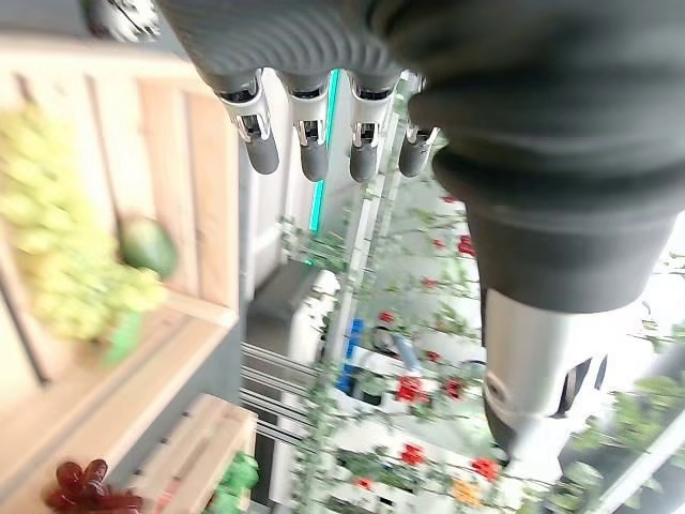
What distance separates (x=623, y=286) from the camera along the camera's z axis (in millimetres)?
91

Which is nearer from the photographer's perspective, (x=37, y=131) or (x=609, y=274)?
(x=609, y=274)

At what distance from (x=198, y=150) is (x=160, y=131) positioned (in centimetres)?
4.0

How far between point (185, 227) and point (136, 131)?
0.391ft

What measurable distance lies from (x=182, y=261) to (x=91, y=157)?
16.5 cm

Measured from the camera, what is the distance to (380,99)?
0.134 m

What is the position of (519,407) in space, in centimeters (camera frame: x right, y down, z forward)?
(7.8, 6.1, 15.2)

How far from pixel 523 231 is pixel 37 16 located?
360 mm

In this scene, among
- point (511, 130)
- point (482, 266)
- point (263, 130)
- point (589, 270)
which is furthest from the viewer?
point (263, 130)

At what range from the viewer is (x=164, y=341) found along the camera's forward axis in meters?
0.424

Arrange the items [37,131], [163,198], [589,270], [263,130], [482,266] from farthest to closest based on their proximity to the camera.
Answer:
1. [163,198]
2. [37,131]
3. [263,130]
4. [482,266]
5. [589,270]

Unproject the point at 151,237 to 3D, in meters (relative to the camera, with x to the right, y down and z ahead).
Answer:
(-0.232, -0.044, 0.393)

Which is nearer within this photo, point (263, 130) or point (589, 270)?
point (589, 270)

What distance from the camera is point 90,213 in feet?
0.987

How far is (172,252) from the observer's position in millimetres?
423

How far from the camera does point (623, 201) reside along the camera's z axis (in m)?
0.068

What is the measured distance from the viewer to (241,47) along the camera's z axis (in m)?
0.073

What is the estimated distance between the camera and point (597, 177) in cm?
6.6

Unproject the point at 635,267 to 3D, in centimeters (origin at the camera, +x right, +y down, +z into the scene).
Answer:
(7.4, -0.2, 8.6)

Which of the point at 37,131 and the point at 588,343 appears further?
the point at 37,131

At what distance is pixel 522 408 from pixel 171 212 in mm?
422

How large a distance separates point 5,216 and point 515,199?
0.341 m

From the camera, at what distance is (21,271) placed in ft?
0.902
